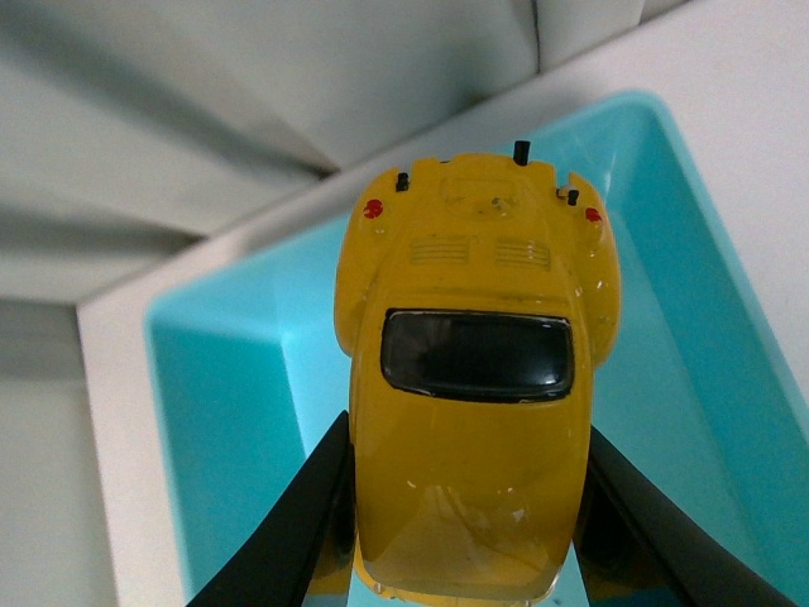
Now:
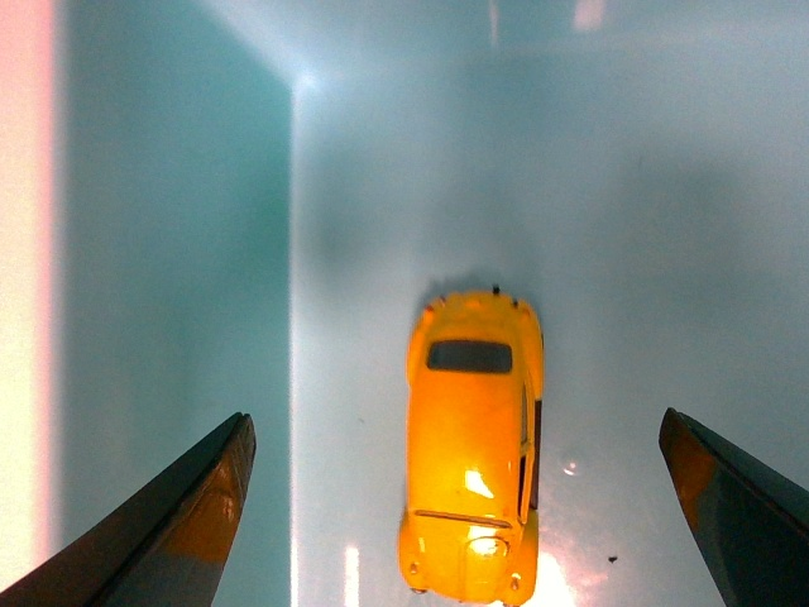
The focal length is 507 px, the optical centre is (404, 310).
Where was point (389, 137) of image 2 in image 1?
hidden
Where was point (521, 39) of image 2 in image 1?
hidden
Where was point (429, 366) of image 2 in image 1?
moved
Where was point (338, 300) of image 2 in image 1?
hidden
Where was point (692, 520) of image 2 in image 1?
on the gripper
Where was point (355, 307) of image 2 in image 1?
hidden
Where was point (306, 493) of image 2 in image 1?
out of view
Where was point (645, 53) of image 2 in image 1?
hidden
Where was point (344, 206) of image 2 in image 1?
hidden
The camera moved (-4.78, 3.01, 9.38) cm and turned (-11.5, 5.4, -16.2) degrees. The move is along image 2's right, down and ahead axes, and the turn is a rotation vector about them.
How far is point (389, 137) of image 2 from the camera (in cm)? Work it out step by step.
Same point in image 1: hidden, so can't triangulate
Depth ≈ 19.0 cm
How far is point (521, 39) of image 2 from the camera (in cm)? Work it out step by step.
Same point in image 1: hidden, so can't triangulate
Depth ≈ 17.0 cm
